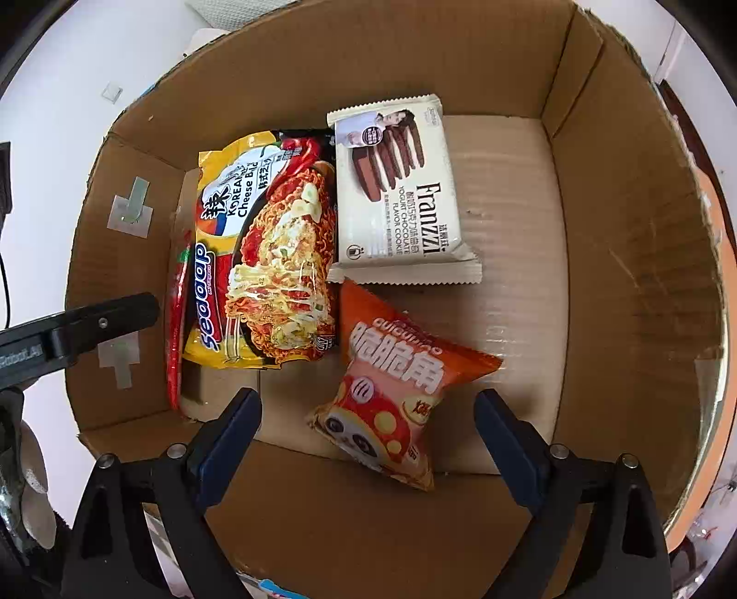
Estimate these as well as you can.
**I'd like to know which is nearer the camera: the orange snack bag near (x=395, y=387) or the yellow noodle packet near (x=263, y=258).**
The orange snack bag, I think.

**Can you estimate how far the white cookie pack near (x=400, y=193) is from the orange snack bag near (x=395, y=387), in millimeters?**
They're about 89 mm apart.

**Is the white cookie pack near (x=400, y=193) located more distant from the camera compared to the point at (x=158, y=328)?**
nope

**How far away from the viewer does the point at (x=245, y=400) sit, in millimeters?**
Approximately 96 mm.

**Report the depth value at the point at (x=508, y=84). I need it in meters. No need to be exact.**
0.11 m or so.

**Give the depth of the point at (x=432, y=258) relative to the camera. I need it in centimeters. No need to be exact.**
The camera is 13 cm from the point at (x=432, y=258).

